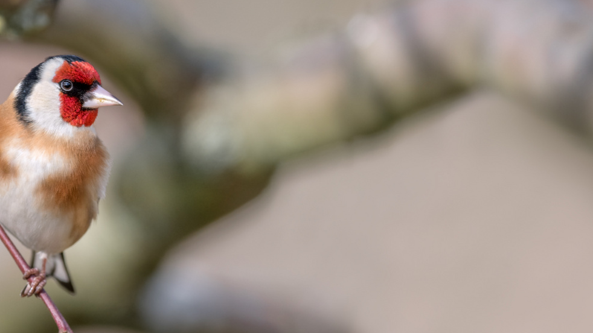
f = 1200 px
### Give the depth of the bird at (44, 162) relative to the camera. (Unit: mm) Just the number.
566

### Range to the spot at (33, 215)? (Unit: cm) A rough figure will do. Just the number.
55

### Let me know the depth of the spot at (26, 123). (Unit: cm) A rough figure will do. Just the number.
57

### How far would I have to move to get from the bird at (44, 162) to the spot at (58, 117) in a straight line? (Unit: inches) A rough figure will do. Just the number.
1

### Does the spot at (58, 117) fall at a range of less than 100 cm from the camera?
yes

